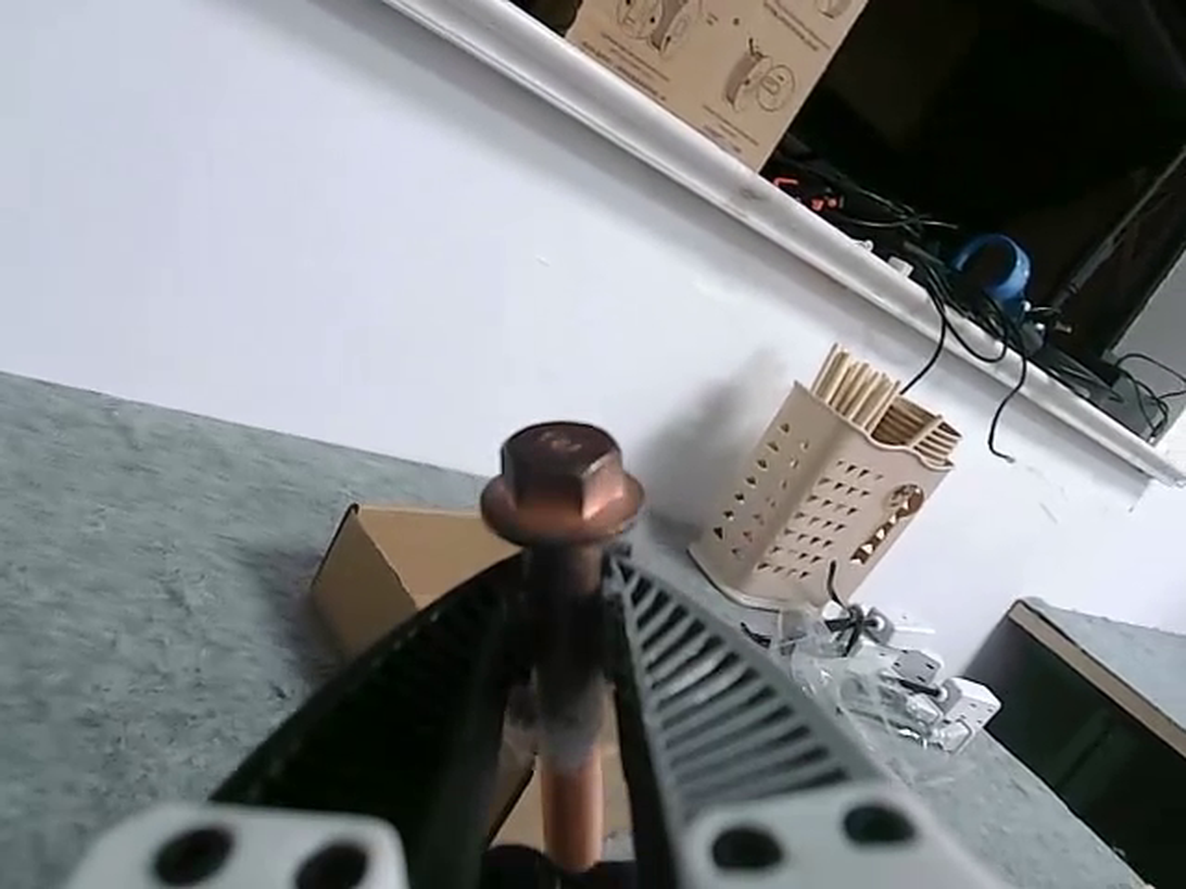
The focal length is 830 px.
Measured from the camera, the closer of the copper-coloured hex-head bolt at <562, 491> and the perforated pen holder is the copper-coloured hex-head bolt.
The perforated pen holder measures 13.8 cm across.
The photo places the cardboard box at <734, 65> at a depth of 55.1 cm.
